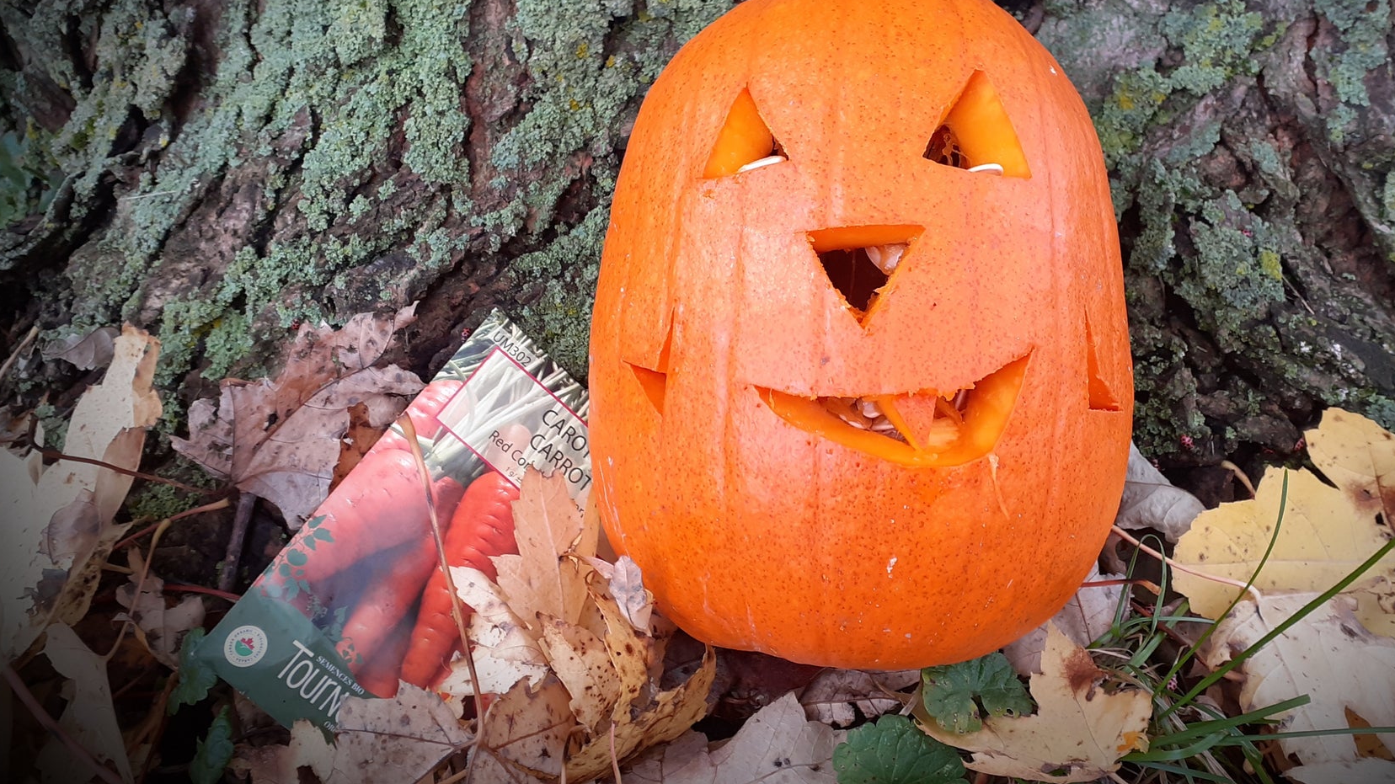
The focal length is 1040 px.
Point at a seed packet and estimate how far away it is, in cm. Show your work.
Pixel: (388, 539)
Edge pixels: (257, 704), (550, 360)
Size in pixels = √((550 - 257)² + (704 - 360)²) = 452 px
True size ≈ 13.2 cm
Distance from the camera = focal length × true size / size in pixels = 1040 × 13.2 / 452 = 30.4 cm
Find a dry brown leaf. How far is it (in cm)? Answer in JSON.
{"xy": [1347, 542], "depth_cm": 28.9}
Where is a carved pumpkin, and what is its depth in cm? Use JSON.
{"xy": [860, 325], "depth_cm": 24.7}
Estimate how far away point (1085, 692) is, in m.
0.254
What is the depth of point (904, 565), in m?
0.249
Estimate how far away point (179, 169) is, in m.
0.333
